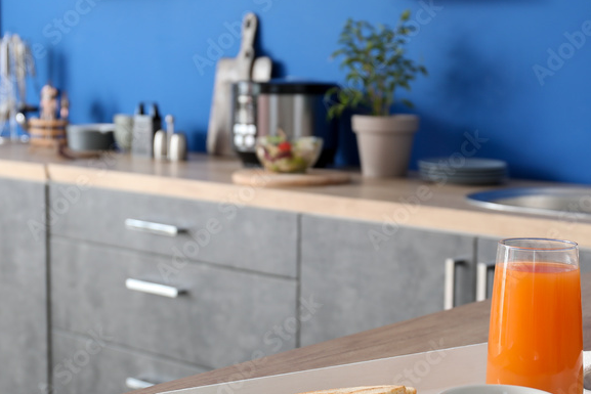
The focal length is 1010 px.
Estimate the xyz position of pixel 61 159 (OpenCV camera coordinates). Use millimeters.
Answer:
(-745, -121, 3238)

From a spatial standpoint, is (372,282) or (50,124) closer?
(372,282)

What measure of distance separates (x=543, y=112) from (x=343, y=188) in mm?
609

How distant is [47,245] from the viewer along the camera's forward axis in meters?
3.10

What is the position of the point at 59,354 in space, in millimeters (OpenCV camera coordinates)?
(-722, 483, 3097)

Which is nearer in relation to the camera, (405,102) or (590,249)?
(590,249)

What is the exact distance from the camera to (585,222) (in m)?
2.03

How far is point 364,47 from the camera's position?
304 centimetres

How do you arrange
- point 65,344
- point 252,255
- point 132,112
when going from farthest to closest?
point 132,112 > point 65,344 > point 252,255

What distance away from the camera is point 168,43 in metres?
3.59

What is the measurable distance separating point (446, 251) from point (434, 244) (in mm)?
32

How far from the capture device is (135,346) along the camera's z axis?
2877 millimetres

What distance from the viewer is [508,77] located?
2791 mm

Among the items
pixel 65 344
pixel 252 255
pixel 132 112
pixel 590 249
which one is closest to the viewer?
pixel 590 249

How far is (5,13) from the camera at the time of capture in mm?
4163

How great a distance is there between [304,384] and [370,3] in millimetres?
2231

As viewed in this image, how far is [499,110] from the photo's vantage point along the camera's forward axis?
9.28 ft

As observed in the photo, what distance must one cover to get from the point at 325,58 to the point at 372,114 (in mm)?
249

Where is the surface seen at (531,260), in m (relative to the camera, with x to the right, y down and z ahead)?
(0.22, 0.06, 0.95)

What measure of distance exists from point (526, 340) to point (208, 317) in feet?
5.99

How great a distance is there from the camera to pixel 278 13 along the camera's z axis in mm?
3278

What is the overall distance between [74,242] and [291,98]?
776 mm

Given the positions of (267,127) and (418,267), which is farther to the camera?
(267,127)
